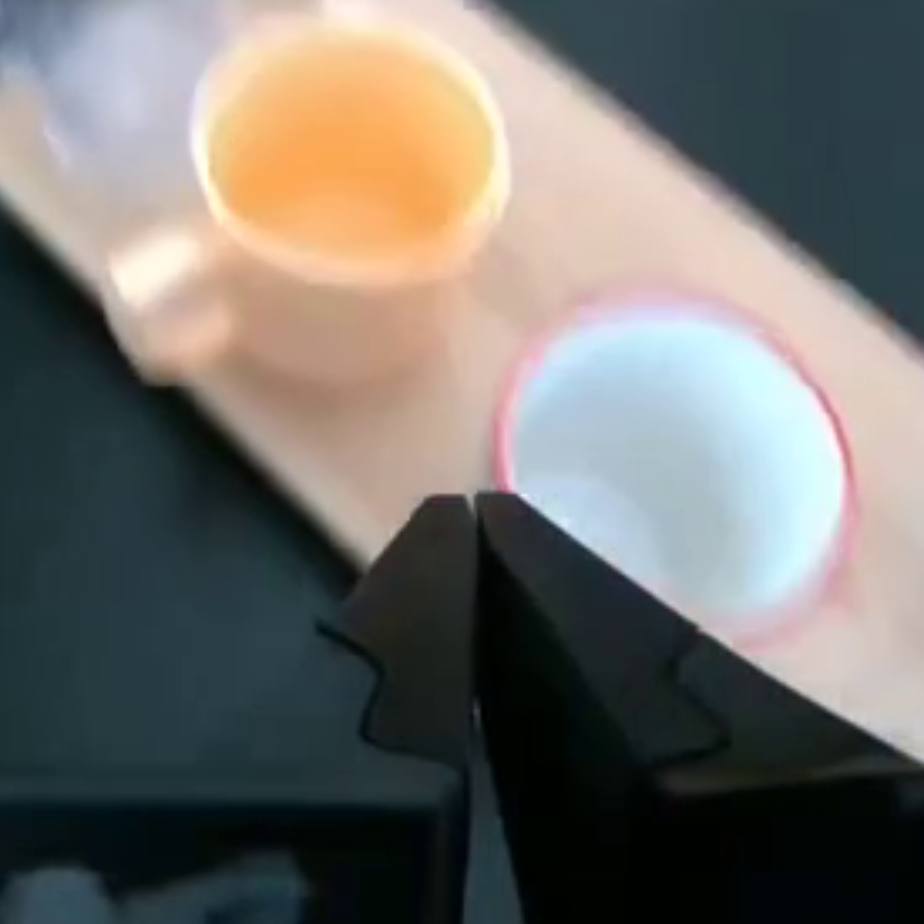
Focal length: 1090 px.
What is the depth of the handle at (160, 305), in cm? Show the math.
Actual span ≈ 3.5 cm
Edges: (107, 318), (222, 291)
Span in the image = sqrt((222 - 107)^2 + (318 - 291)^2) = 118 px
Distance from the camera = focal length * actual span / span in the image = 1090 * 3.5 / 118 = 32.3 cm
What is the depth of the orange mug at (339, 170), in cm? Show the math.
Actual span ≈ 11.7 cm
Edges: (242, 358), (411, 33)
Span in the image = sqrt((411 - 242)^2 + (358 - 33)^2) = 366 px
Distance from the camera = focal length * actual span / span in the image = 1090 * 11.7 / 366 = 34.8 cm
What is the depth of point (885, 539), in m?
0.346
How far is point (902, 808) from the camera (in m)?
0.035
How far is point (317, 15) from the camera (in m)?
0.432
